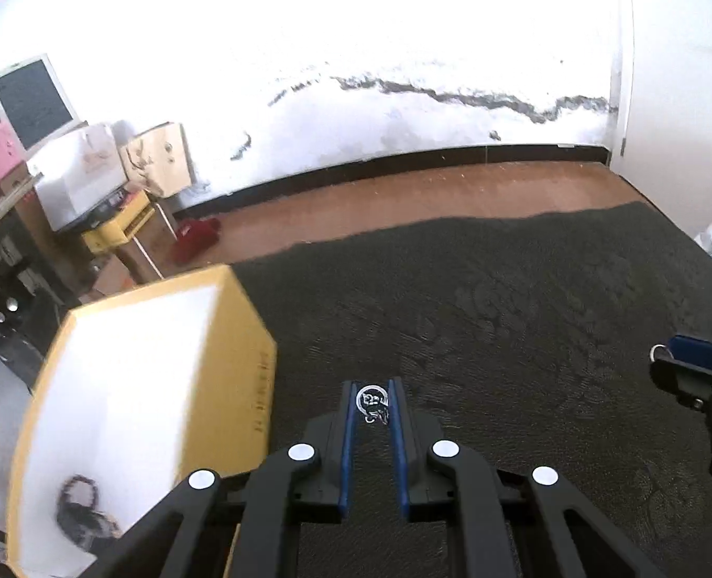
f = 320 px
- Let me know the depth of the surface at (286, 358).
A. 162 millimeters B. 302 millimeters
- B
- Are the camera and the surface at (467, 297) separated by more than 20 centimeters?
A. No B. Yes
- B
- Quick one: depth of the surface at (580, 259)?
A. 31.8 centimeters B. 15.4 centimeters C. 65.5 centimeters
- A
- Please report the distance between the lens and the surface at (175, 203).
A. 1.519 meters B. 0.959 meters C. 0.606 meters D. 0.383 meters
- A
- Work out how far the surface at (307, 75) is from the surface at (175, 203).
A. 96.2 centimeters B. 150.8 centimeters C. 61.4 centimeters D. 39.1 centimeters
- A
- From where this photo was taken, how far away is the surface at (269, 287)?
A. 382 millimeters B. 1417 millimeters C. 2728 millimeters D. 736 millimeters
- A
